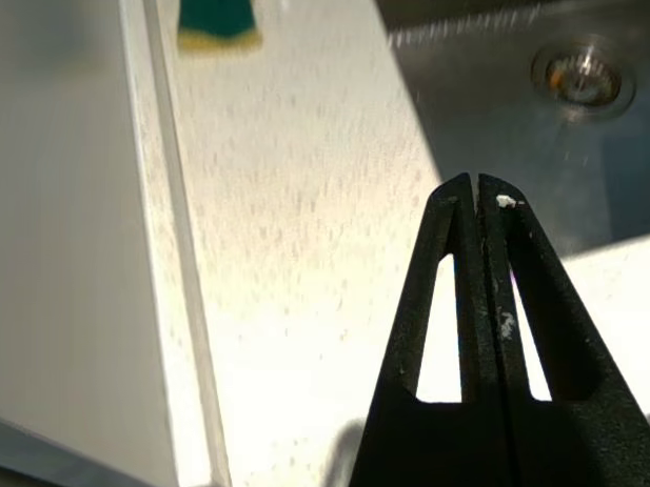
Query: Could you figure out which of the point at (415, 53) and the point at (185, 62) is farther away?
Result: the point at (415, 53)
Query: Need depth of the point at (293, 460) from the camera.
Result: approximately 35.9 cm
Query: Is the point at (113, 155) in front of the point at (642, 93), as seen from the camera? Reply YES or NO.
Result: YES
Query: what is distance of the point at (120, 139) to the camera
Result: approximately 38.0 cm
Query: Please report the distance between the lens and the point at (127, 125).
Result: approximately 39.9 cm
